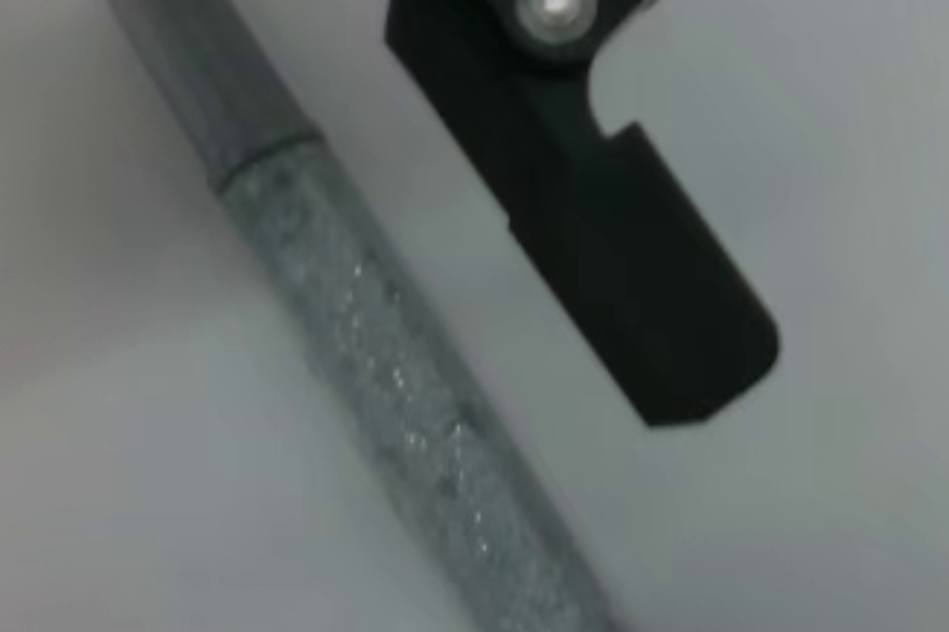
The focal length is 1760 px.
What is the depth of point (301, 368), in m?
0.204
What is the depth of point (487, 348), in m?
0.205
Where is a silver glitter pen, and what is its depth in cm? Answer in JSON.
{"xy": [417, 417], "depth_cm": 19.1}
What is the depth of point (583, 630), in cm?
18.8
